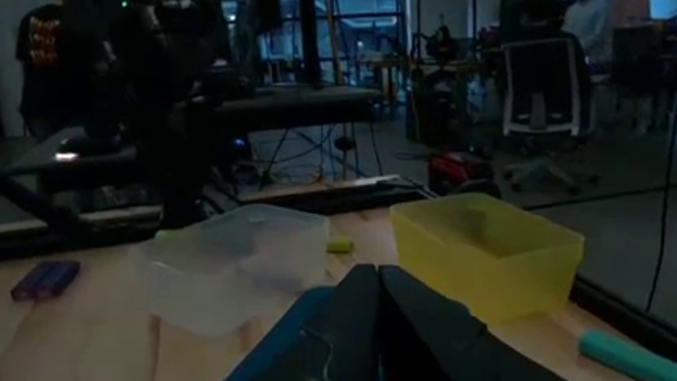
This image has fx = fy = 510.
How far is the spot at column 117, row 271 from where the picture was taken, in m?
0.623m
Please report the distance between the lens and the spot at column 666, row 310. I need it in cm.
202.2cm
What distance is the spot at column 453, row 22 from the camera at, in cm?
520.9cm
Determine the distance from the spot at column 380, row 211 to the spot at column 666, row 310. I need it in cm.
179.2cm
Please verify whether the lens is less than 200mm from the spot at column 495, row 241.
no
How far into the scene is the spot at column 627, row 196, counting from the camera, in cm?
339.7cm
